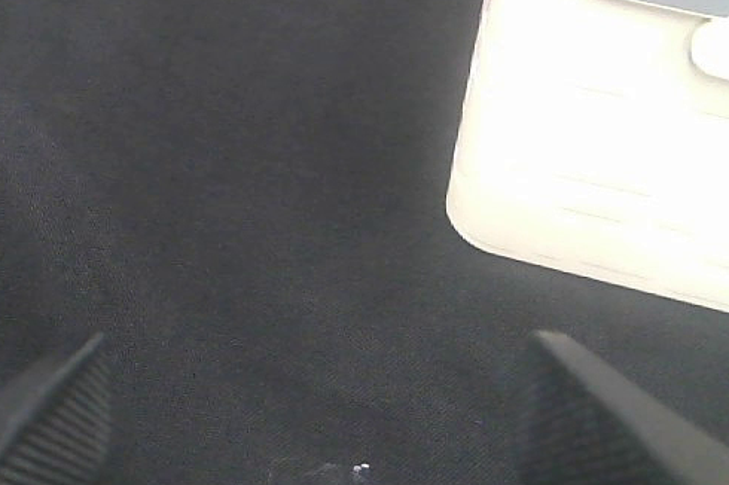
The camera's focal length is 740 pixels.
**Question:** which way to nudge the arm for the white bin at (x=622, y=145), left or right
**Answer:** Right.

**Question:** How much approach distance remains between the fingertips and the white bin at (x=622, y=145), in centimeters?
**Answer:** Still 20.8cm.

